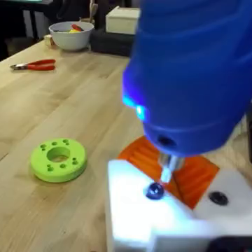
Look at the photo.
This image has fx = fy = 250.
farthest of the point at (121, 82) and the point at (10, 218) ... The point at (121, 82)
the point at (46, 55) depth value ... 82.8 centimetres
Euclidean distance the point at (39, 69) to the point at (10, 218) ... 50.5 centimetres
the point at (33, 164) or the point at (39, 69) farther away ... The point at (39, 69)
the point at (119, 31) camera depth ... 82.5 centimetres
